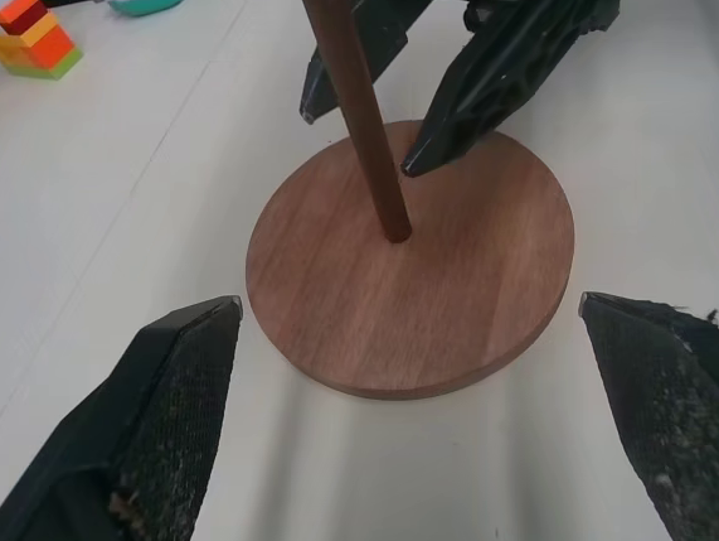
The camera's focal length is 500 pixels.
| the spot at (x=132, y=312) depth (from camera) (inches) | 9.9 |
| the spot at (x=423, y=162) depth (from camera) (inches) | 5.6 |
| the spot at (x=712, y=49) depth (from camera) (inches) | 10.0 |
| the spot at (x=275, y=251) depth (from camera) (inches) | 9.3 |
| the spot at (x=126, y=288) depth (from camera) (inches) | 10.3 |
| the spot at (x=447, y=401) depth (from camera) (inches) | 7.4 |
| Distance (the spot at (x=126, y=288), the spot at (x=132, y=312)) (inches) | 0.7 |
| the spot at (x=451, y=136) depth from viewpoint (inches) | 5.3 |
